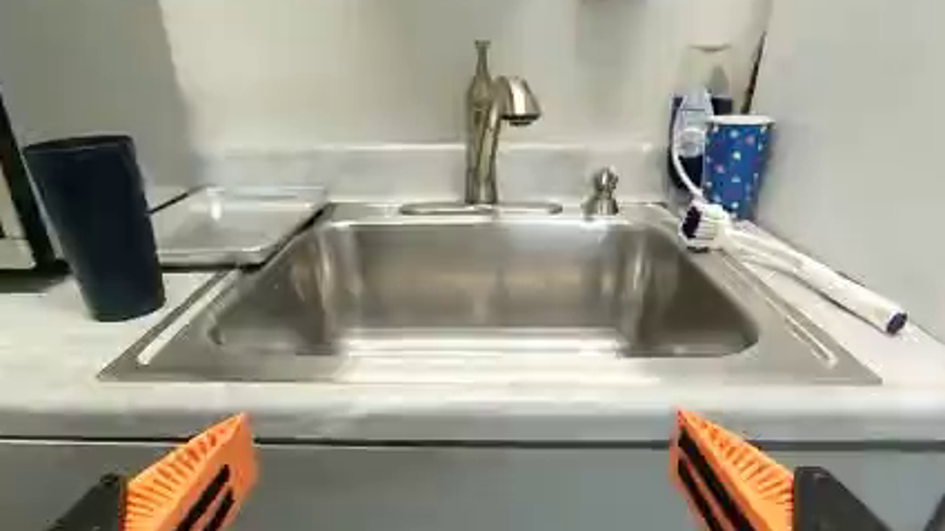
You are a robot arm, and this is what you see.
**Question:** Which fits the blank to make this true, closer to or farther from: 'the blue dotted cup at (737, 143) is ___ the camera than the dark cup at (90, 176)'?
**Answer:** Farther from

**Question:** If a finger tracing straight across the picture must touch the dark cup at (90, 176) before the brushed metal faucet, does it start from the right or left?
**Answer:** Left

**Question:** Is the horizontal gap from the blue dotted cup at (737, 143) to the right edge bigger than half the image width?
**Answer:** No

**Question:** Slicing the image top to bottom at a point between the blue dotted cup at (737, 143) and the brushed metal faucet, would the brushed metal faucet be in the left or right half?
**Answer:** Left

